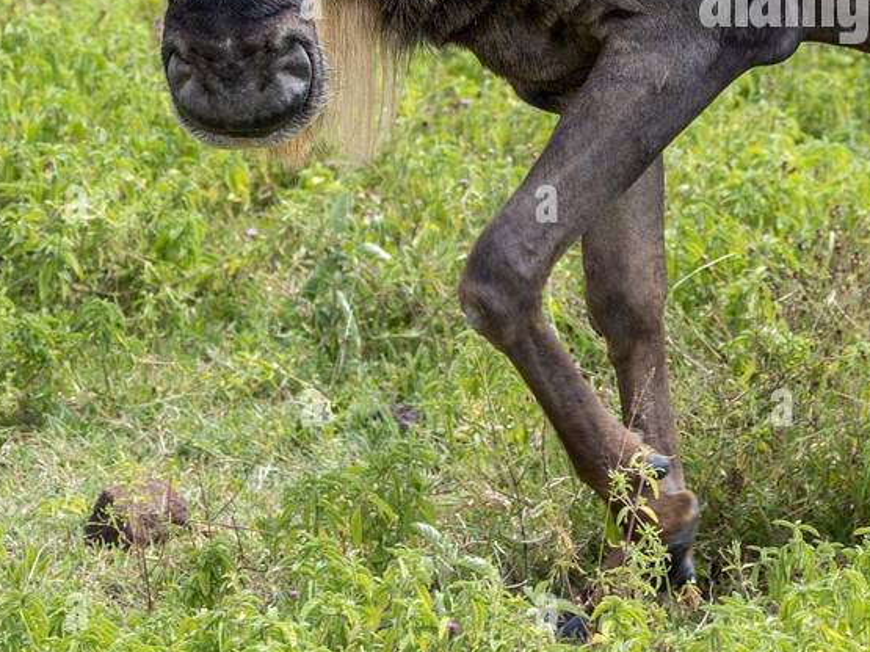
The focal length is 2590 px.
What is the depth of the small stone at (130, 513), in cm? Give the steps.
Edge pixels: (86, 517), (188, 513)
Actual size ≈ 21.4 cm
Apparent size = √((188 − 86)² + (517 − 513)²) = 102 px
Distance from the camera = focal length × actual size ÷ apparent size = 2590 × 21.4 ÷ 102 = 543.4 cm
